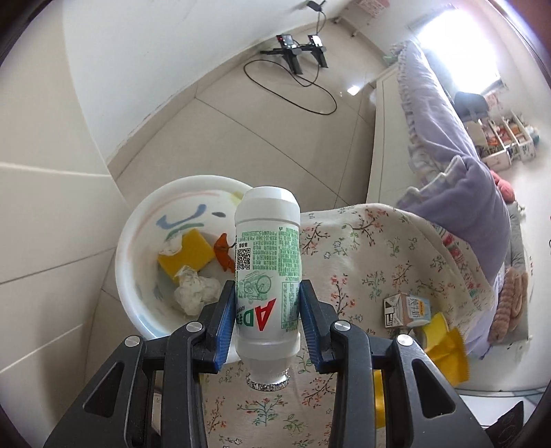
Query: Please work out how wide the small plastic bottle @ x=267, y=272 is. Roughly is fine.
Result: Probably around 33 millimeters.
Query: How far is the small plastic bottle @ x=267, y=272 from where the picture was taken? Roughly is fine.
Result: About 104 millimeters from the camera.
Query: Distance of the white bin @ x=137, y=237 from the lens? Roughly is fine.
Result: Depth: 193 millimeters.
